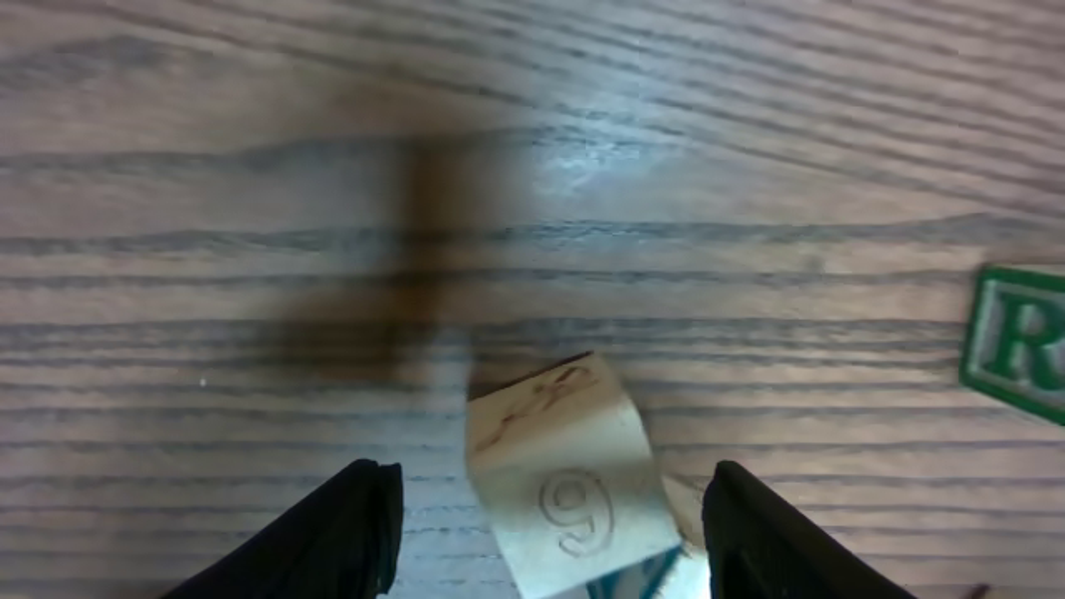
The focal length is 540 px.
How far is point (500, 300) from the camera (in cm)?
11.4
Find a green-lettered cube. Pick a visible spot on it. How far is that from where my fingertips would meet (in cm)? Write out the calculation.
Where the fingertips would meet: at (528, 492), depth ~ 9.5 cm
Green-lettered cube: at (1015, 340), depth ~ 11.5 cm
Ahead = object depth - fingertip depth = 11.5 - 9.5 = 2.0 cm
Right of the fingertips ~ 10.4 cm
Down from the fingertips ~ -2.5 cm
Straight-line distance = sqrt(ahead**2 + right**2 + down**2) = sqrt(2.0**2 + 10.4**2 + (-2.5)**2) = 10.9 cm
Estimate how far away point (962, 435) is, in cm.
13.3
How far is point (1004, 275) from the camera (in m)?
0.118
